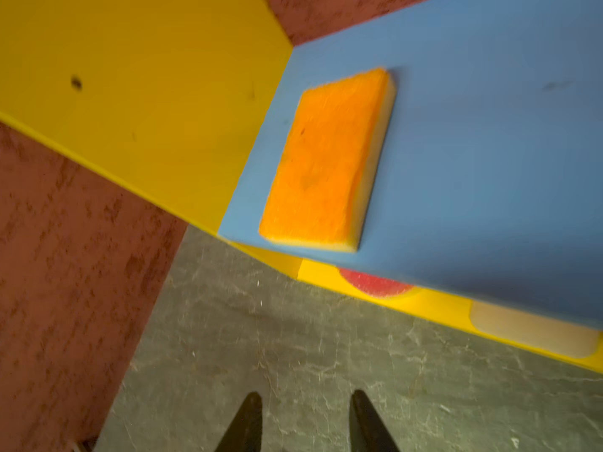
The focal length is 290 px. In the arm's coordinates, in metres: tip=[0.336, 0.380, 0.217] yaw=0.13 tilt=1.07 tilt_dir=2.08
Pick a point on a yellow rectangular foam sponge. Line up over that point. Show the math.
Yellow rectangular foam sponge: pixel (318, 197)
Where the gripper would land: (432, 406)
Offset right in the picture ~ -0.009 m
Offset up in the picture ~ 0.108 m
Picture right, in the arm's axes = (cos(yaw), sin(yaw)) = (cos(0.13), sin(0.13)) = (0.992, 0.130)
Picture up, in the arm's axes = (-sin(yaw), cos(yaw)) = (-0.130, 0.992)
Move = offset right * picture right + offset up * picture up = -0.009 * (0.992, 0.130) + 0.108 * (-0.130, 0.992) = (-0.023, 0.106) m
Goal = tip + move = (0.336, 0.380) + (-0.023, 0.106) = (0.313, 0.486) m
Length of the move = sqrt((-0.023)**2 + 0.106**2) = 0.108 m
Lined up to begin with (within 0.02 m)? 0.108 >= 0.02, so no
